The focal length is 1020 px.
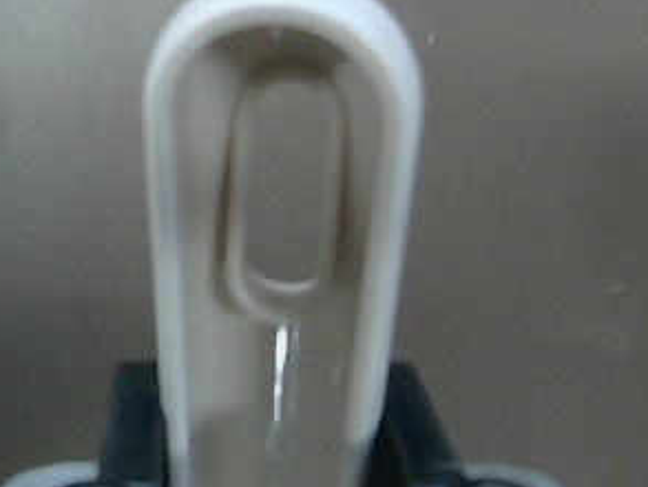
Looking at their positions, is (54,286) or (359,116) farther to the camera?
(54,286)

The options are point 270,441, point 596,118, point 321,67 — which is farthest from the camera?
point 596,118

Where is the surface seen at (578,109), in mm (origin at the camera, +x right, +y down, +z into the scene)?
(52, -28, 220)

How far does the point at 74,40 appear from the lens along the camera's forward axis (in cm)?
22.5

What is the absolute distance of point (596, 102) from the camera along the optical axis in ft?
0.721

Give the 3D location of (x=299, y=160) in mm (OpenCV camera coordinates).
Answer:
(-5, -18, 226)

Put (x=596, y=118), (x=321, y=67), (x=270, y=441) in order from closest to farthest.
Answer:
(x=321, y=67) < (x=270, y=441) < (x=596, y=118)

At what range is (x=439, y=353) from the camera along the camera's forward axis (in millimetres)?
232

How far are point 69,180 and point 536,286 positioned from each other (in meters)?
0.106

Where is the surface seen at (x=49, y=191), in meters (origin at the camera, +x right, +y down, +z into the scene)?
(-0.064, -0.012, 0.233)

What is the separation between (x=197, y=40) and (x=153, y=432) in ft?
0.163

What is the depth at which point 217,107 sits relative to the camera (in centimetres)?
12.4

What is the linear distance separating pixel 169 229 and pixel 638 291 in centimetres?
13.2

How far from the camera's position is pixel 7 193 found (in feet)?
0.767

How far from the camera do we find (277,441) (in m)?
0.147

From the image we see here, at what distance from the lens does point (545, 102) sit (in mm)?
220

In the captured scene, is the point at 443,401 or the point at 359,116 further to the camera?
the point at 443,401

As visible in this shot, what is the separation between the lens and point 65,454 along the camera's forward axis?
0.245 m

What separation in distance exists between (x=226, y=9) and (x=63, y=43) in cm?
12.2

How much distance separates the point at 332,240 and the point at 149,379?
0.110 ft

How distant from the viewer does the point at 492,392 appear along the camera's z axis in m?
0.233

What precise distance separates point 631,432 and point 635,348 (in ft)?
0.061

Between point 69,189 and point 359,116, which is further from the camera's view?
point 69,189
